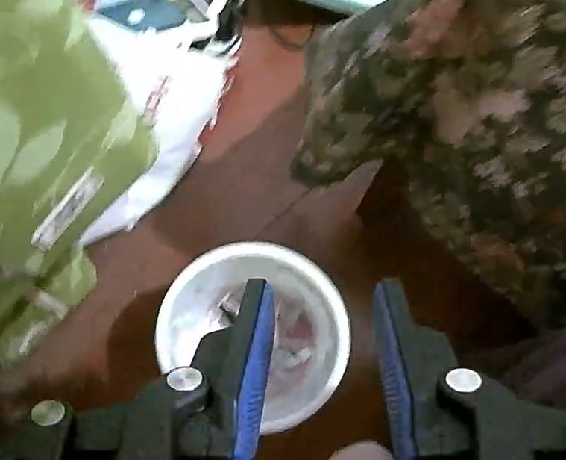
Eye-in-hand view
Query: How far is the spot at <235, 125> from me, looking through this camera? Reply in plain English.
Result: Around 703 millimetres.
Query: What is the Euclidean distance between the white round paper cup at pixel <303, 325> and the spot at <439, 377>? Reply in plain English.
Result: It comes to 475 millimetres.
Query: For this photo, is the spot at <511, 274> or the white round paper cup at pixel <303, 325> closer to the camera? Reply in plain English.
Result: The spot at <511, 274> is nearer.
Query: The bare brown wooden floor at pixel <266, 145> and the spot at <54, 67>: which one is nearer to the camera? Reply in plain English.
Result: Looks like the spot at <54, 67>.
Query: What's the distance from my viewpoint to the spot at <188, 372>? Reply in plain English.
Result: Somewhere near 86 millimetres.
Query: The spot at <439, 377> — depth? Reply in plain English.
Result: That's 80 millimetres.
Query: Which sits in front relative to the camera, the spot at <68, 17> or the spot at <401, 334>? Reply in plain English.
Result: the spot at <401, 334>
